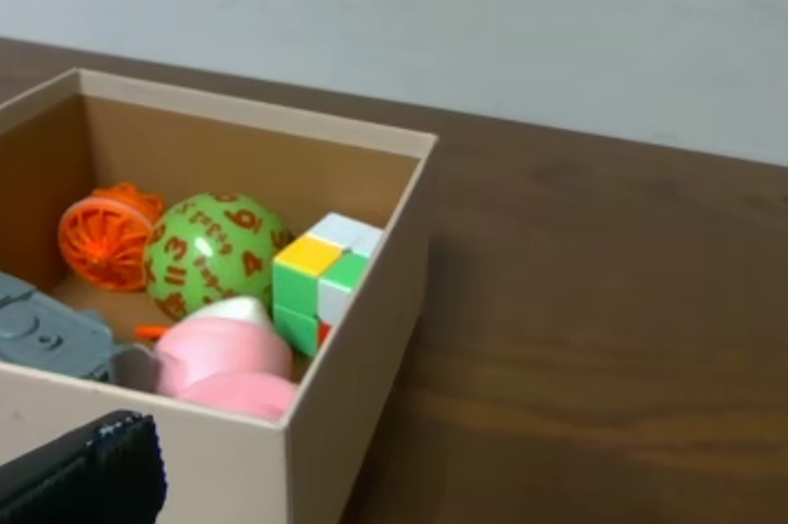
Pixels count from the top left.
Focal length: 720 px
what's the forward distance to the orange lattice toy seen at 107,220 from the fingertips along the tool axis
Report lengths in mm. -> 238 mm
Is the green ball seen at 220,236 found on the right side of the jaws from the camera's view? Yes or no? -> no
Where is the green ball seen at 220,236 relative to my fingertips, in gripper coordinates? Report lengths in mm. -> left: 119 mm; down: 66 mm; forward: 206 mm
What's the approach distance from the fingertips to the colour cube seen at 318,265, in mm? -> 203 mm
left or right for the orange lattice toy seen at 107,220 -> left
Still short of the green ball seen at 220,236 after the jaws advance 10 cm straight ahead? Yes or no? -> yes
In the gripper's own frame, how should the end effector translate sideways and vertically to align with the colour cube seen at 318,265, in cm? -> left: 7.7 cm; down: 7.9 cm
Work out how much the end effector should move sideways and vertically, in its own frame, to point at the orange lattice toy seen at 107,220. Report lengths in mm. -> left: 186 mm; down: 74 mm
